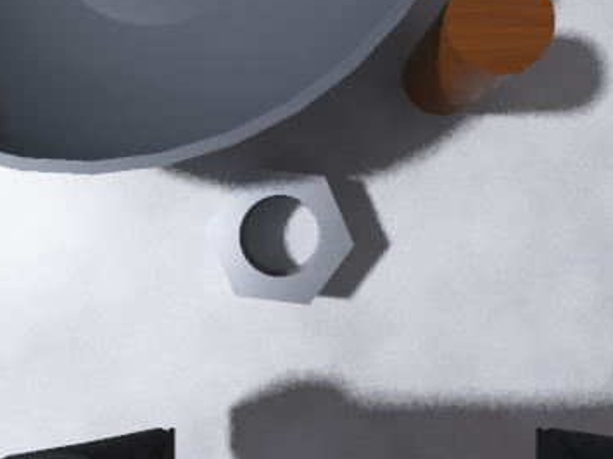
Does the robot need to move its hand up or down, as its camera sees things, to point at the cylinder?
up
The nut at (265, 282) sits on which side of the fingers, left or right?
left
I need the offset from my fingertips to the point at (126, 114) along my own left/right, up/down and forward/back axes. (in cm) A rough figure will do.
left 7, then up 10, then forward 1
